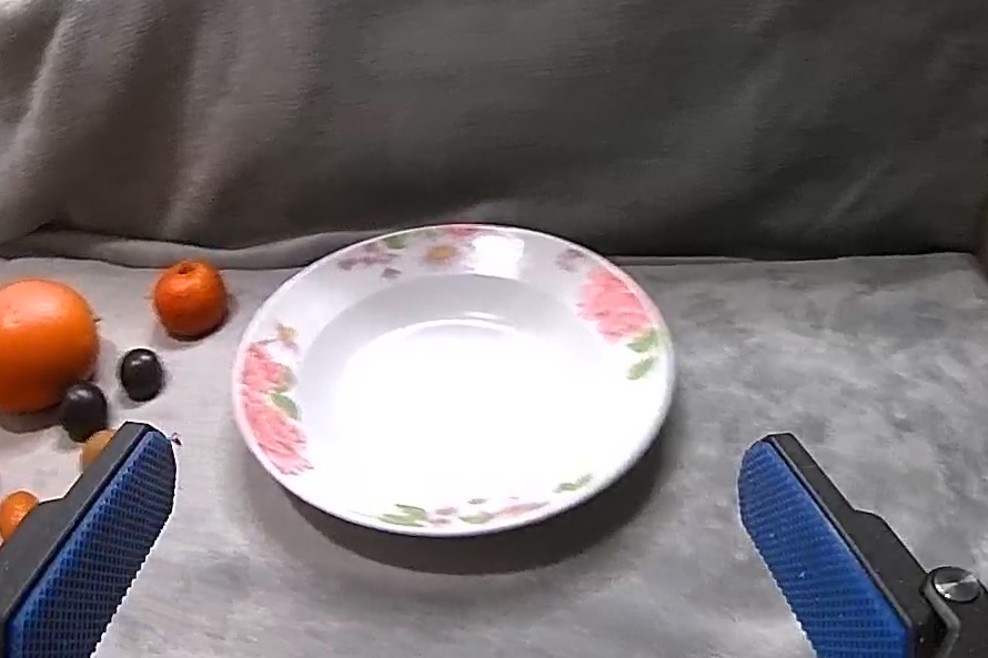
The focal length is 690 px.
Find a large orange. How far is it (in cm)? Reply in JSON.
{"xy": [31, 343], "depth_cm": 27.2}
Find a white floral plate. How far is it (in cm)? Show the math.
Pixel: (437, 378)
Endpoints: (232, 380), (672, 380)
Span in the image = 672 − 232 = 440 px
Actual span ≈ 17.7 cm
Depth = focal length × actual span / span in the image = 690 × 17.7 / 440 = 27.8 cm
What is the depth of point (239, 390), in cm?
26.2
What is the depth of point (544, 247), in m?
0.333
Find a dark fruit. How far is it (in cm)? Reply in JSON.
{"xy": [142, 373], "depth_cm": 29.7}
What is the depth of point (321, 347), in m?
0.307
